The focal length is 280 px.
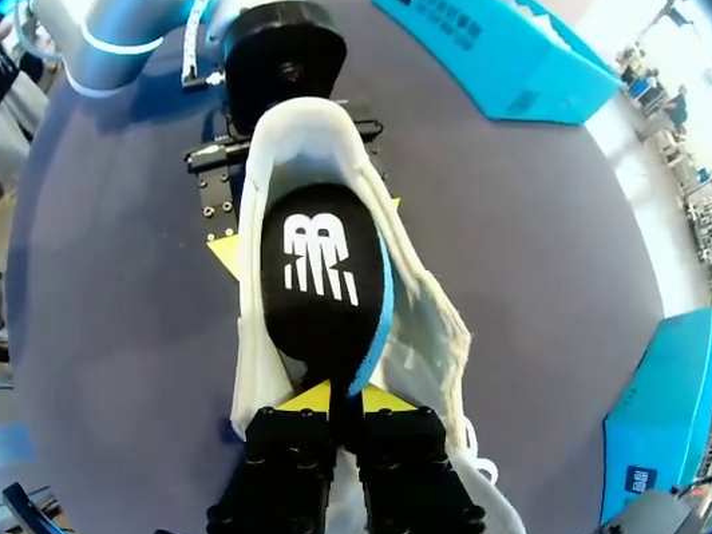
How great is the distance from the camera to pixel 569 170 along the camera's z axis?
0.301m

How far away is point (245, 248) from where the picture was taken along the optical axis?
10.6 centimetres

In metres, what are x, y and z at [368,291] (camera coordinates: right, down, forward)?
(0.005, 0.009, 0.109)

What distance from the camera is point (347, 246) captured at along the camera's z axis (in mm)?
114

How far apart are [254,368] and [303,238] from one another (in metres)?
0.056

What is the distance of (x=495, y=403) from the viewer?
0.195m

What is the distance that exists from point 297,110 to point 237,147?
0.084 m

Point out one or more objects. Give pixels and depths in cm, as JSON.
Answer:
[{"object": "insole", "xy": [323, 272], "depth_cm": 11.1}]

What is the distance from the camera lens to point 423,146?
0.252 m

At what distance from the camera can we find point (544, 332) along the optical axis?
0.726ft

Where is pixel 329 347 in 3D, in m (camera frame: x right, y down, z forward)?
(-0.010, 0.031, 0.106)

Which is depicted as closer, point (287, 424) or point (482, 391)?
point (287, 424)

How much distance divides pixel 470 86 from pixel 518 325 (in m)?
0.292

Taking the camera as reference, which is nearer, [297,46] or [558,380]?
[297,46]

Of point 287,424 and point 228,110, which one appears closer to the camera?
point 287,424

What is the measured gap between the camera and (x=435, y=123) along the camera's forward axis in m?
0.265

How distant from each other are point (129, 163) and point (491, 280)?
0.362 meters

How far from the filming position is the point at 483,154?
266 mm
